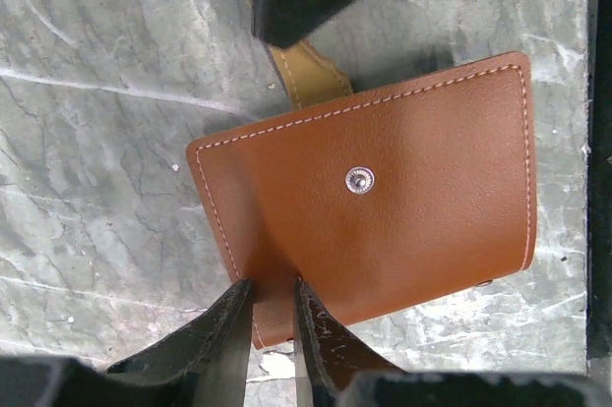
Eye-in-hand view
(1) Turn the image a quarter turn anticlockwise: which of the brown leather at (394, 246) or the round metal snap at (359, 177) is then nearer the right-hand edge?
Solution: The brown leather
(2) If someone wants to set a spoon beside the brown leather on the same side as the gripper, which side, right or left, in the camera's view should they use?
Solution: Left
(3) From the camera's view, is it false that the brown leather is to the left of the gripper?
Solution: Yes
